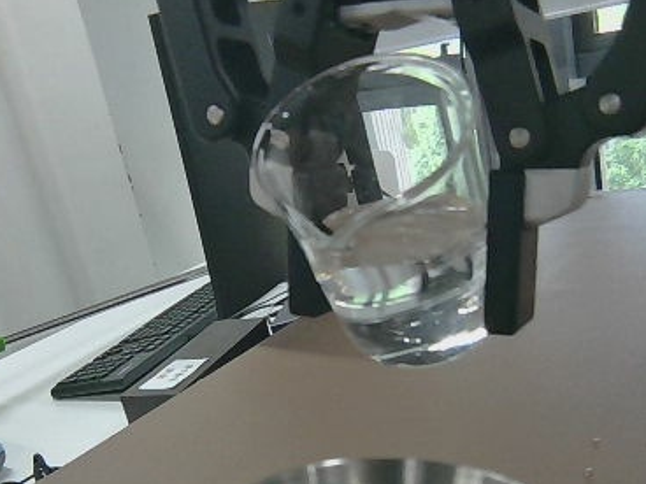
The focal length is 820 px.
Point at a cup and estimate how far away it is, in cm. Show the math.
Position in the image: (369, 156)
Opposite edges: (369, 56), (369, 355)
Span in pixels = 355 - 56 = 299 px
True span ≈ 6.5 cm
Depth = focal length * true span / span in pixels = 820 * 6.5 / 299 = 17.8 cm
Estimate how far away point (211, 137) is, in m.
0.200
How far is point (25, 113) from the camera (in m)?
2.404
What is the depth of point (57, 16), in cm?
219.3
